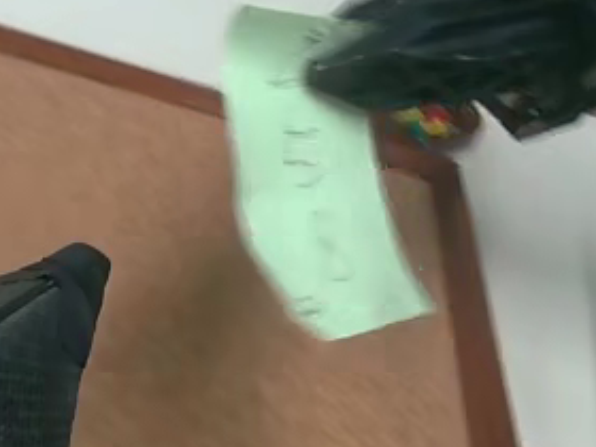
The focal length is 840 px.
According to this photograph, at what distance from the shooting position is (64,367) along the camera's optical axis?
0.091 meters

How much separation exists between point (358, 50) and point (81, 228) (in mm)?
129

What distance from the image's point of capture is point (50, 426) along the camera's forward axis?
0.281ft

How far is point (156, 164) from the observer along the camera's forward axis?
32.7 cm

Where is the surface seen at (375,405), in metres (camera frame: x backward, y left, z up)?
(-0.272, -0.025, -0.059)

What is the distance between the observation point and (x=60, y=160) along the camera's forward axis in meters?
0.310

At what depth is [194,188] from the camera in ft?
1.063

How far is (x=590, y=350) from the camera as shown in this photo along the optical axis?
1.092 feet

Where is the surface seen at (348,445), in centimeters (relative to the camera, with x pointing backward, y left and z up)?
(-25.6, -1.5, -6.8)

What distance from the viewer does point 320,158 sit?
0.659ft

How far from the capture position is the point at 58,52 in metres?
0.354

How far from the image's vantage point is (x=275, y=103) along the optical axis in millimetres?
203

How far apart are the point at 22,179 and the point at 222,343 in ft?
0.311

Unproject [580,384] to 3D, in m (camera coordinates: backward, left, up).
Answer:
(-0.314, -0.106, -0.061)
